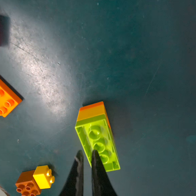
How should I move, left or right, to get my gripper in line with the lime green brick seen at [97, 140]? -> right
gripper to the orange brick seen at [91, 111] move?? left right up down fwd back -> 6 millimeters right, 9 millimeters up and 48 millimeters forward
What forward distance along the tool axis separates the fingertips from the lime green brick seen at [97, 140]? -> around 23 millimeters
